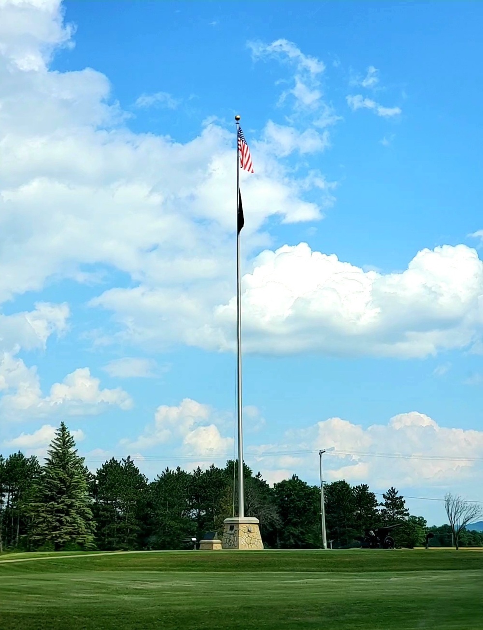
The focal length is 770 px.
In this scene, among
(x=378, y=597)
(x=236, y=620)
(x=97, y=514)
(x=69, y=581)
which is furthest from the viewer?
(x=97, y=514)

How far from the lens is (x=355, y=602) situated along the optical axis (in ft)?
56.3

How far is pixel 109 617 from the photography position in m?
15.2

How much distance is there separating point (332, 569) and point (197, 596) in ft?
34.3

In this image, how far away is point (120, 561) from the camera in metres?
30.1

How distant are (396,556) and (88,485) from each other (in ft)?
180

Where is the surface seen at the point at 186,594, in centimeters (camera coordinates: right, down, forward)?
(-132, 668, 1836)

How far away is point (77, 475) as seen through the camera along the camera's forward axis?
2544 inches

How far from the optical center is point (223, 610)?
1597cm

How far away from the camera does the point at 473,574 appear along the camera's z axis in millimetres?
24031

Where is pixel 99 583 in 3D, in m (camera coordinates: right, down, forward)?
(-3.88, 7.31, 20.91)

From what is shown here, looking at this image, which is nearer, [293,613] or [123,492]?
[293,613]

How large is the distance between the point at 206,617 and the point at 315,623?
216cm

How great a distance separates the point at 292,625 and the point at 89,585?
24.8 feet

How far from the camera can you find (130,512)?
257ft

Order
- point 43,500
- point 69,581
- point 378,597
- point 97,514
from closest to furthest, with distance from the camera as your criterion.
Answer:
point 378,597 < point 69,581 < point 43,500 < point 97,514

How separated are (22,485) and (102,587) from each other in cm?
6334

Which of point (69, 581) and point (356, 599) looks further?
point (69, 581)

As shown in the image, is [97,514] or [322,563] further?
[97,514]

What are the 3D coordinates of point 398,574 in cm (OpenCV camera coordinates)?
(514, 846, 2505)

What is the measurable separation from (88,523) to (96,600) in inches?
2119

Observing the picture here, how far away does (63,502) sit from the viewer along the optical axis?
62.6 m

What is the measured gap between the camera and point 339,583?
2116cm
